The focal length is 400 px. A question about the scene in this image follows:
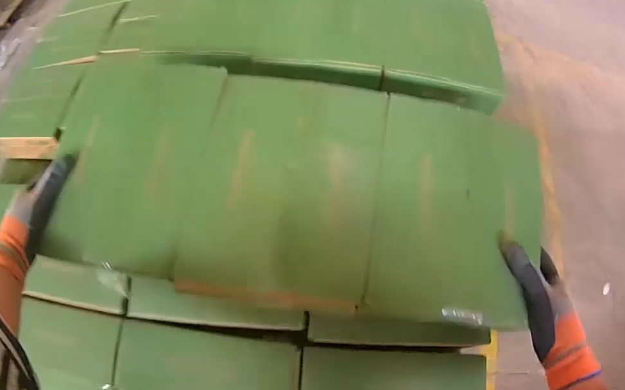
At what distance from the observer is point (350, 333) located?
46.7 centimetres

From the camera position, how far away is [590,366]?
0.974ft

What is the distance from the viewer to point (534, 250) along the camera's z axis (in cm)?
38.2

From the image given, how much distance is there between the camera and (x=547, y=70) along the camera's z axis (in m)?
1.890

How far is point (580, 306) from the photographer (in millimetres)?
1309

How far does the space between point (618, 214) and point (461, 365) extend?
159.8cm

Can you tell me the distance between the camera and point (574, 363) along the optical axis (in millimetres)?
306

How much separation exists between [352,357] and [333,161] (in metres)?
0.241

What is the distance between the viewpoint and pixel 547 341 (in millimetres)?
333

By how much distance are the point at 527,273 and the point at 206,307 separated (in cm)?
37.9

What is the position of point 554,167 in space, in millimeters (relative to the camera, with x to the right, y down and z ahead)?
(1074, -157, 1543)

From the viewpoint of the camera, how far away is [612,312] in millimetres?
1276

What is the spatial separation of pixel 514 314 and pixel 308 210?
0.239 meters

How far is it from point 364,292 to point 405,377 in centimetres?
15.4

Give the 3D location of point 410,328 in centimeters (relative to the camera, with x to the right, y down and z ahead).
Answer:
(11.8, 16.1, 45.0)

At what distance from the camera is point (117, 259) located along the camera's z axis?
36.7 centimetres

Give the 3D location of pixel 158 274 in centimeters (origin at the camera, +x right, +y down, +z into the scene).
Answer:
(-15.7, 7.5, 37.3)
